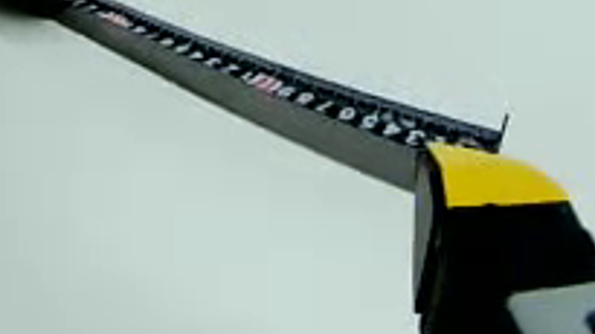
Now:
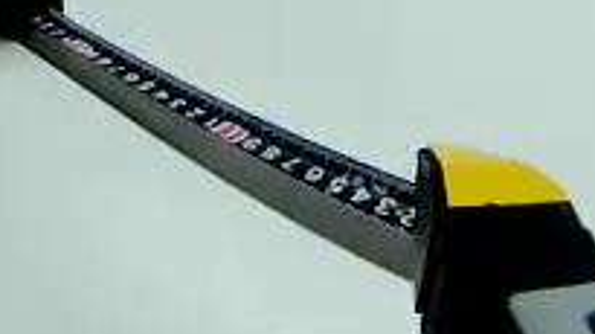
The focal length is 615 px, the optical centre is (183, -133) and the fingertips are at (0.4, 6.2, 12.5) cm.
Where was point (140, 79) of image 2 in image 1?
[175, 43]
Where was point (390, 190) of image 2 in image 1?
[417, 123]
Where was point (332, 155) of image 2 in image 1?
[360, 96]
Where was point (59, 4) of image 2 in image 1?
out of view
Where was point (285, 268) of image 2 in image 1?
[305, 237]
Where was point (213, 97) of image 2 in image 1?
[247, 54]
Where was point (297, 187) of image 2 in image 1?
[331, 126]
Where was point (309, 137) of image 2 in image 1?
[337, 83]
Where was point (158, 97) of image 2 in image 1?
[194, 57]
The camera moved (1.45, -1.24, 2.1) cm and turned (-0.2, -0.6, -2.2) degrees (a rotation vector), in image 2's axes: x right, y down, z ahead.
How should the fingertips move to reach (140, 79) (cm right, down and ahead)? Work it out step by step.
Same point in image 1: (175, 43)
Lens distortion: too large to triangulate
Depth by eye ≈ 26.2 cm
Right of the camera ≈ -1.9 cm
Down from the camera ≈ 9.5 cm
From the fingertips = (right, down, depth) - fingertips = (-1.9, 9.5, 26.2) - (0.4, 6.2, 12.5) = (-2.3, 3.3, 13.7) cm
Between the fingers? no
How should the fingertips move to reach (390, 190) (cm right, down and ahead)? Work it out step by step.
Same point in image 1: (417, 123)
Lens distortion: too large to triangulate
Depth by eye ≈ 17.8 cm
Right of the camera ≈ 6.9 cm
Down from the camera ≈ 10.8 cm
From the fingertips = (right, down, depth) - fingertips = (6.9, 10.8, 17.8) - (0.4, 6.2, 12.5) = (6.5, 4.6, 5.3) cm
Between the fingers? no
